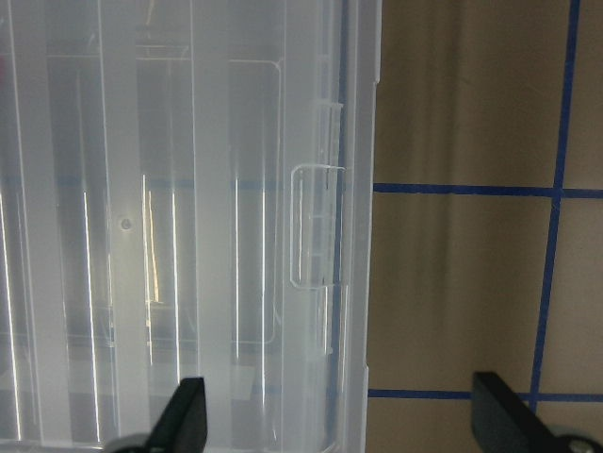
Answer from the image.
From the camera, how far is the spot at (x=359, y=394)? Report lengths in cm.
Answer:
32.7 cm
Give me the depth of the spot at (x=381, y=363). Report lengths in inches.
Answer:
19.9 in
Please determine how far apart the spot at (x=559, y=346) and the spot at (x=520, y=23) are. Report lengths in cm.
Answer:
35.7 cm
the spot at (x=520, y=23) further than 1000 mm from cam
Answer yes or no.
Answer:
no
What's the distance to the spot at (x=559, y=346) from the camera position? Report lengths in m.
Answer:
0.500 m
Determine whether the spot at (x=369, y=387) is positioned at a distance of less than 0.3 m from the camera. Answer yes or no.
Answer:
no
